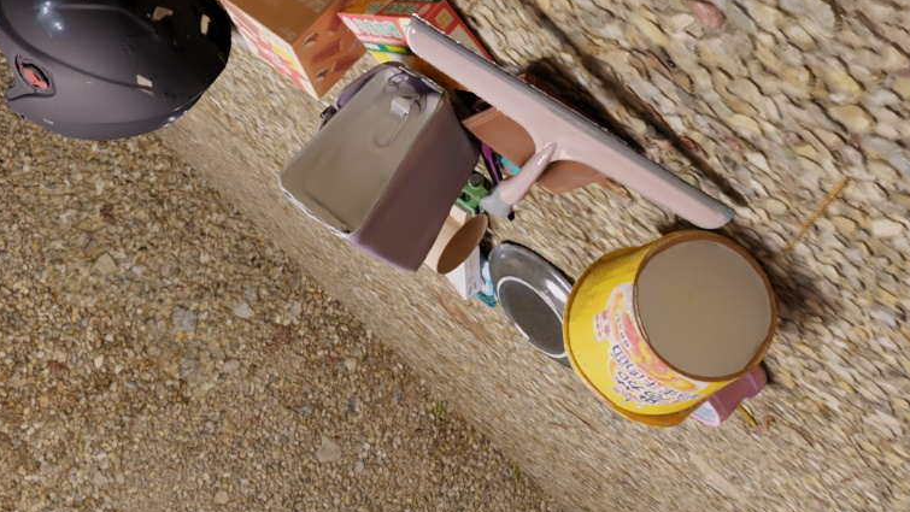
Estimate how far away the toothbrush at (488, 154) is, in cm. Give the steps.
Edges: (474, 96), (489, 193)
True span parallel to the image plane ≈ 8.7 cm
Span in pixels = √((489 - 474)² + (193 - 96)²) = 98 px
Focal length ≈ 1110 px
Depth = focal length × true span / span in pixels = 1110 × 8.7 / 98 = 98.5 cm
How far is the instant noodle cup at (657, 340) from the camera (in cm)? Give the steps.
Edges: (562, 327), (775, 327)
True span parallel to the image plane ≈ 15.6 cm
Span in pixels = 775 - 562 = 213 px
Depth = focal length × true span / span in pixels = 1110 × 15.6 / 213 = 81.3 cm
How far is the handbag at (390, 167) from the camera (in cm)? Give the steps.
Edges: (439, 87), (338, 236)
True span parallel to the image plane ≈ 15.4 cm
Span in pixels = √((439 - 338)² + (236 - 87)²) = 180 px
Depth = focal length × true span / span in pixels = 1110 × 15.4 / 180 = 95.0 cm
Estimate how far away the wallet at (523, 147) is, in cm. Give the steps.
Edges: (522, 74), (588, 185)
True span parallel to the image plane ≈ 9.6 cm
Span in pixels = √((588 - 522)² + (185 - 74)²) = 129 px
Depth = focal length × true span / span in pixels = 1110 × 9.6 / 129 = 82.6 cm
